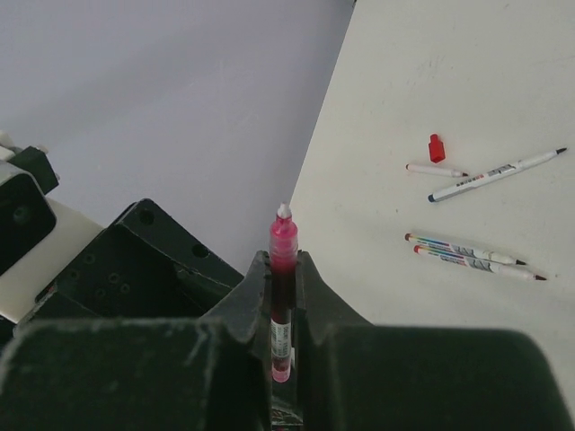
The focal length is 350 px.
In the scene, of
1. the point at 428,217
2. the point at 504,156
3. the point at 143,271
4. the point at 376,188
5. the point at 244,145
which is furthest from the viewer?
the point at 244,145

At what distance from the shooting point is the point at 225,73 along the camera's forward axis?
0.68m

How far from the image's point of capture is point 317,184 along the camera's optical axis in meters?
0.63

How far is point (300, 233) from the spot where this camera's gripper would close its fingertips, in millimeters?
490

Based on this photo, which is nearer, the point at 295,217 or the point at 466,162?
the point at 466,162

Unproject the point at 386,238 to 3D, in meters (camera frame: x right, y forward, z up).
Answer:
(0.127, 0.452, -0.026)

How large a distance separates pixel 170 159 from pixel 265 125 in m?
0.21

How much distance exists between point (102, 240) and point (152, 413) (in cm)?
16.4

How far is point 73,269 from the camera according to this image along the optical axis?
0.16 metres

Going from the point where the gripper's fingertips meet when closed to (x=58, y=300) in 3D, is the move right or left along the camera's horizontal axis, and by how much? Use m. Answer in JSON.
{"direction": "left", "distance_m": 0.097}

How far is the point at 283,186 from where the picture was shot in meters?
0.79

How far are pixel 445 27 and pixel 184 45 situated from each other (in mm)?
443

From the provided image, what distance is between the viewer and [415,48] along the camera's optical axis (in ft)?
1.64

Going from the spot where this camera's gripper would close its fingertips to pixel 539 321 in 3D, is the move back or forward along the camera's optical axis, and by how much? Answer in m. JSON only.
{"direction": "forward", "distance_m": 0.131}

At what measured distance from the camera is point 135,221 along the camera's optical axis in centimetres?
17.5

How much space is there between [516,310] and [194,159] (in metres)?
0.58

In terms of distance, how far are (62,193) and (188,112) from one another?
0.26 meters

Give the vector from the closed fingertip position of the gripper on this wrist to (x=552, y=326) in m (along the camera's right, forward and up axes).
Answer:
(0.209, 0.123, -0.068)

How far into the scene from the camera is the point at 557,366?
0.26 m

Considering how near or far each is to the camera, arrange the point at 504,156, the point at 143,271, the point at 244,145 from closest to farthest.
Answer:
the point at 143,271, the point at 504,156, the point at 244,145

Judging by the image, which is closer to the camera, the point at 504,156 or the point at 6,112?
the point at 504,156

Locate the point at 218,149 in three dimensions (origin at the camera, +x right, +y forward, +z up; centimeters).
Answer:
(-14.2, 70.7, 13.8)

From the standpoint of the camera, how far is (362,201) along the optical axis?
0.51 m

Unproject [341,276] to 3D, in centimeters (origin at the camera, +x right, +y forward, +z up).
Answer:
(7.7, 51.0, -8.5)

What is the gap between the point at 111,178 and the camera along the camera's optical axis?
2.075ft

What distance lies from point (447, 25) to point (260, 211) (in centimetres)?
48.3

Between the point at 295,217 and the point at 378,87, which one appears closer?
the point at 378,87
